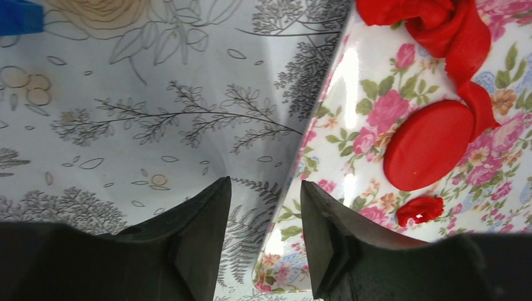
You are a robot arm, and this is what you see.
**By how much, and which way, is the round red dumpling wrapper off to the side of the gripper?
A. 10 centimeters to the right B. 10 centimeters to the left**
A

